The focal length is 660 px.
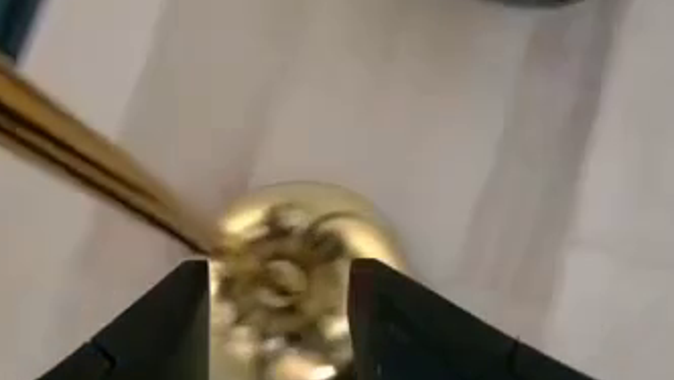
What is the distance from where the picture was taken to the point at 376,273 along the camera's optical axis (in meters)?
0.102

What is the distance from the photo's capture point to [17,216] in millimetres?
207

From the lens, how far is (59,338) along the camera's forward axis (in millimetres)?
201

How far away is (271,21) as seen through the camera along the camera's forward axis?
0.217 metres

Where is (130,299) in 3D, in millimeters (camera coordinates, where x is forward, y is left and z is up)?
(203, 66, -35)

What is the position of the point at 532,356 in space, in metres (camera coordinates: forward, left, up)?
(0.076, -0.021, -0.018)

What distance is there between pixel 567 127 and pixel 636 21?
0.127ft

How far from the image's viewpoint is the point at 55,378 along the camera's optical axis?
6.2 centimetres

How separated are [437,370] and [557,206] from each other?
14.0cm

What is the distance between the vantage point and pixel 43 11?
0.220 m

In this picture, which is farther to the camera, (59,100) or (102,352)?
(59,100)

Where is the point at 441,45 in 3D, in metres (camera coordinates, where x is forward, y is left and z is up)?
(0.215, -0.032, 0.045)

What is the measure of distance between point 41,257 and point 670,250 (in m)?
0.189

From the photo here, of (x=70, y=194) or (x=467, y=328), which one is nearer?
(x=467, y=328)

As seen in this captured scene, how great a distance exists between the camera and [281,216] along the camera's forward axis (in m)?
0.196

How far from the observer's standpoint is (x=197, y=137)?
21.1 centimetres

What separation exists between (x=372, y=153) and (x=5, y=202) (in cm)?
12.4

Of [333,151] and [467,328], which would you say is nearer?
[467,328]

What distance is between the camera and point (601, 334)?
7.86 inches

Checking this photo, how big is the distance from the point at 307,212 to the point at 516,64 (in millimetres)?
79

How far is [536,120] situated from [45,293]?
163 mm
